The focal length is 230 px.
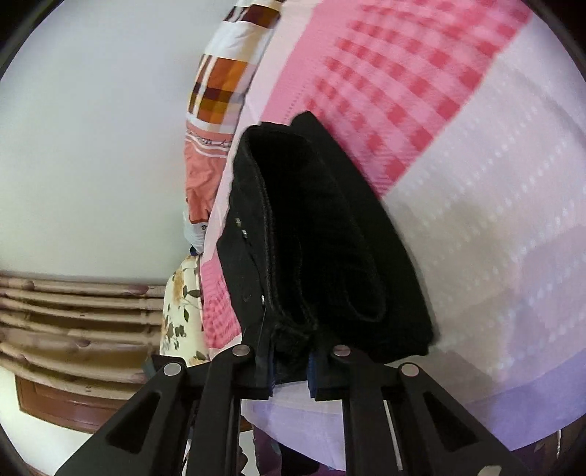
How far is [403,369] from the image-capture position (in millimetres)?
65

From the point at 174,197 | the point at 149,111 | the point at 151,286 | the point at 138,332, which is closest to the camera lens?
the point at 149,111

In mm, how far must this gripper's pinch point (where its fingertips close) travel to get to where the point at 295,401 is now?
143

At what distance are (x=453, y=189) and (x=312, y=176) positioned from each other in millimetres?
92

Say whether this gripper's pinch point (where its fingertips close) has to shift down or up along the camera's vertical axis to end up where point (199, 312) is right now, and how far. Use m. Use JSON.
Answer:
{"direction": "down", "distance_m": 0.212}

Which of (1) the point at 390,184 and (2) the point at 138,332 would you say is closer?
(1) the point at 390,184

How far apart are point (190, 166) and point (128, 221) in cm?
48.5

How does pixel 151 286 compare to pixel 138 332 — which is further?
pixel 151 286

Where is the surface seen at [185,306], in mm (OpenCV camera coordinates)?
(-416, 230, 797)

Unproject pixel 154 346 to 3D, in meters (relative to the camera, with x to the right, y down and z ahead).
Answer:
(-0.776, 0.558, 1.009)

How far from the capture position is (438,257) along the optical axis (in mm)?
95

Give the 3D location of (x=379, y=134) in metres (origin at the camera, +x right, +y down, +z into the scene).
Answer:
(0.058, -0.074, 0.126)

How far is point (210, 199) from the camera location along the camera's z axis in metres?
0.677

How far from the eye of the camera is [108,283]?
42.06 inches

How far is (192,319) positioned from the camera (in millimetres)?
771

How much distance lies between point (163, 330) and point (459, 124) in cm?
117.9

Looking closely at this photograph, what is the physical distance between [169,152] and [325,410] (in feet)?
2.625

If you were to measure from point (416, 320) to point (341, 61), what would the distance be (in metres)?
0.216

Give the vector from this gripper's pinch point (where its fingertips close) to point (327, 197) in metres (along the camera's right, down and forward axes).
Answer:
(0.022, -0.069, 0.011)

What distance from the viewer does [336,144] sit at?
0.489ft

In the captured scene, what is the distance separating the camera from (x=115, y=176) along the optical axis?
23.87 inches

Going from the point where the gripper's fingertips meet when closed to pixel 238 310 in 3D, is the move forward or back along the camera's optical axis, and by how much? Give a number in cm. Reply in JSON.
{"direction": "forward", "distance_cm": 15.8}

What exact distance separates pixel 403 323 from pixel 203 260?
0.813 meters

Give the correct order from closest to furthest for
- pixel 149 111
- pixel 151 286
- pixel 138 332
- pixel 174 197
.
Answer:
1. pixel 149 111
2. pixel 174 197
3. pixel 138 332
4. pixel 151 286

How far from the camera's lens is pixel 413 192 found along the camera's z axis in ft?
0.354

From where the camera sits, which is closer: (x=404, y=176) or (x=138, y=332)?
(x=404, y=176)

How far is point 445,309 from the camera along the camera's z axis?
0.090 m
